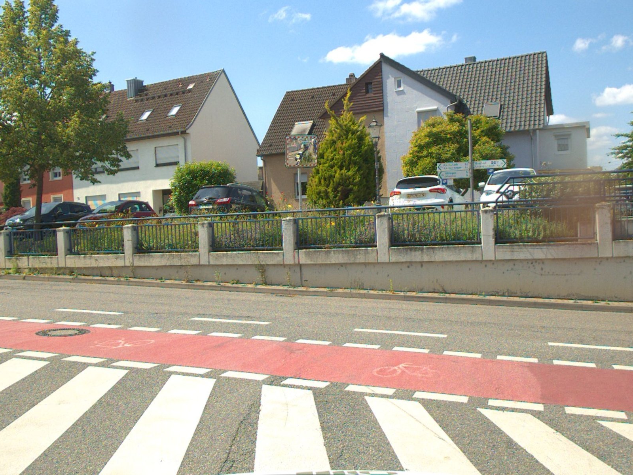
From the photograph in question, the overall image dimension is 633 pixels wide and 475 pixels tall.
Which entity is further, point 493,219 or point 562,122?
point 562,122

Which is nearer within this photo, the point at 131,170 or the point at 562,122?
the point at 562,122

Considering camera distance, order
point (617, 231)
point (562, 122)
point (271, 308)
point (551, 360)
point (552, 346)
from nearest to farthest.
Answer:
point (551, 360), point (552, 346), point (271, 308), point (617, 231), point (562, 122)

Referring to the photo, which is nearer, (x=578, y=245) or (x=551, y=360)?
(x=551, y=360)

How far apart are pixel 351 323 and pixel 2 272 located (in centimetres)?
1427

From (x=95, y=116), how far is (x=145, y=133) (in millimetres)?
22124

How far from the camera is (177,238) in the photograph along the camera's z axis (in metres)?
18.5

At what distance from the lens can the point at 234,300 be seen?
14.2 meters

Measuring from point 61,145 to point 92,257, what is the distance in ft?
15.5

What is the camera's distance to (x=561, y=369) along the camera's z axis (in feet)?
24.9

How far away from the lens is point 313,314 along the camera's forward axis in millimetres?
12031

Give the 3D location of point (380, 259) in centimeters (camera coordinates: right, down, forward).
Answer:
(162, 52, 1608)

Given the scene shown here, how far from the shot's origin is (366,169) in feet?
108

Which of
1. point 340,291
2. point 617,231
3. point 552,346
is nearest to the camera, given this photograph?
point 552,346

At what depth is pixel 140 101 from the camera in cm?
4999

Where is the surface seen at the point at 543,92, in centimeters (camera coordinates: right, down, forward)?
(1242, -757, 3497)

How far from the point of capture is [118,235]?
1936cm

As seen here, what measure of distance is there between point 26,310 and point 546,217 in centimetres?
1195

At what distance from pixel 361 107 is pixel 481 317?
1043 inches

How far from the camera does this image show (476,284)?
50.9 feet

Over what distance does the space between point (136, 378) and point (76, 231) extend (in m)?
15.1

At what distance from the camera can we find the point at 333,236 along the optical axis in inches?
665

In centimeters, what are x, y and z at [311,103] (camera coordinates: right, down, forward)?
(-34, -839, 4202)
